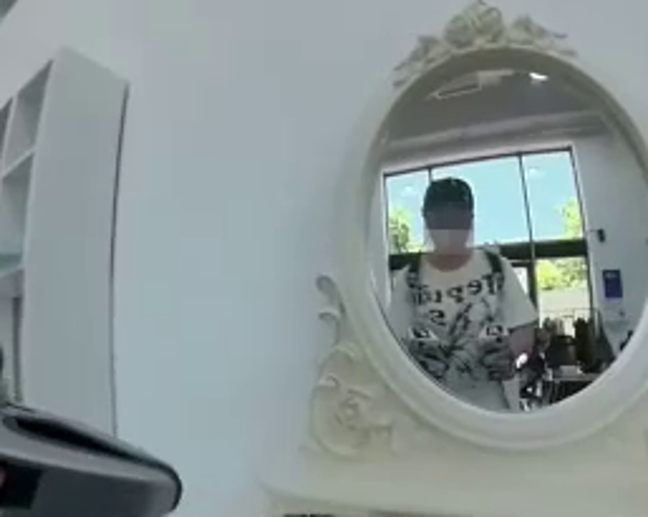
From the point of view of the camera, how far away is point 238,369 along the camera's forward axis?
27.82 inches

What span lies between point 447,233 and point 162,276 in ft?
2.09

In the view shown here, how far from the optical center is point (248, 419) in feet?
2.22

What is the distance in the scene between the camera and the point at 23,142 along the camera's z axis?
0.98 m

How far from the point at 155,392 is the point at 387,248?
63.3 cm

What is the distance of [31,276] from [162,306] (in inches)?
13.25

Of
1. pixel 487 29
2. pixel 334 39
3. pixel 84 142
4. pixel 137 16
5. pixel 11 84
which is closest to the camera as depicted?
pixel 487 29

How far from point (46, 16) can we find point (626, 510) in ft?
9.12

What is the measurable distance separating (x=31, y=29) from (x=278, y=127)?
2135 mm

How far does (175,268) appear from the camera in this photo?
0.84m

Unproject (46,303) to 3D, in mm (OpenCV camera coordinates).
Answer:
(-675, 90, 801)

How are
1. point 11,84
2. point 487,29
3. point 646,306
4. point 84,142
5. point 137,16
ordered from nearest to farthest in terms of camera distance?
1. point 646,306
2. point 487,29
3. point 84,142
4. point 137,16
5. point 11,84

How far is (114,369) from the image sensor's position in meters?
0.91

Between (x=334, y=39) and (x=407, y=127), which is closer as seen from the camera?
(x=407, y=127)

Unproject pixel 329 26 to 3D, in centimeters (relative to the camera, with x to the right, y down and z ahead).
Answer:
(1.3, -48.2, 75.5)

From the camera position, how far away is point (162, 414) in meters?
0.80

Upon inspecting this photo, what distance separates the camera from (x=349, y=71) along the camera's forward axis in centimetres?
70.9

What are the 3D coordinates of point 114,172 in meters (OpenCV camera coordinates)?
(-0.602, -0.265, 1.033)

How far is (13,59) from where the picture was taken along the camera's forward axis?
1.78m

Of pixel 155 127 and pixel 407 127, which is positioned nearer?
pixel 407 127

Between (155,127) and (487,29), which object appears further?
(155,127)

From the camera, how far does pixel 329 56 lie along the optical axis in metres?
0.74

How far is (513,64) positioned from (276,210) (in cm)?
48.0
